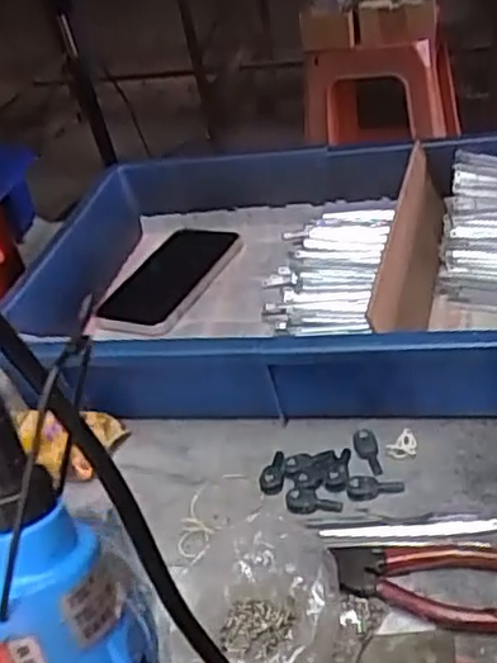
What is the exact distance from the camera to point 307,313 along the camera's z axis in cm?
59.6

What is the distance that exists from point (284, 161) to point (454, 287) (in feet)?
0.636

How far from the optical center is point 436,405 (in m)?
0.496

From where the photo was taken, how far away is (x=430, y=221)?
61.3cm

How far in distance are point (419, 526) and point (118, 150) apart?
199.1cm

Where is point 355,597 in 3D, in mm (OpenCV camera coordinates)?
(56, 140, 407)

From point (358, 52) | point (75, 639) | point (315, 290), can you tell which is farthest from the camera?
point (358, 52)

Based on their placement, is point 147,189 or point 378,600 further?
point 147,189

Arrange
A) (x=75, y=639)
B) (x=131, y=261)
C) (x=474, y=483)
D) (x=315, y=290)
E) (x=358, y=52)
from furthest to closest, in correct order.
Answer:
(x=358, y=52)
(x=131, y=261)
(x=315, y=290)
(x=474, y=483)
(x=75, y=639)

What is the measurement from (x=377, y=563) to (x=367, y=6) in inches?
47.82

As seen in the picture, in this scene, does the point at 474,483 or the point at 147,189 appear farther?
the point at 147,189

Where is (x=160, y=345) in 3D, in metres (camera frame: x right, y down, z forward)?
(-0.056, 0.010, 0.516)

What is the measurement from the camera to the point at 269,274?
0.676 meters

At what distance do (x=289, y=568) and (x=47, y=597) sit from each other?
23.9 cm

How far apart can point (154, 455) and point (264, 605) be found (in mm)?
159

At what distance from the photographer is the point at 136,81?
2292 millimetres

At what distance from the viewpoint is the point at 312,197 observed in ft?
2.317

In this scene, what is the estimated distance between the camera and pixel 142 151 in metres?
2.419

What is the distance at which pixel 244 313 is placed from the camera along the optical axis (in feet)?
2.106

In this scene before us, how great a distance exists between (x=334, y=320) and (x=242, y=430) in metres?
0.111

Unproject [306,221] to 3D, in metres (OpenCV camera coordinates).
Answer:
(0.053, -0.099, 0.723)

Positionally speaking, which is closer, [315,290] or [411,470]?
[411,470]

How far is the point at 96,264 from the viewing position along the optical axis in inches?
27.92
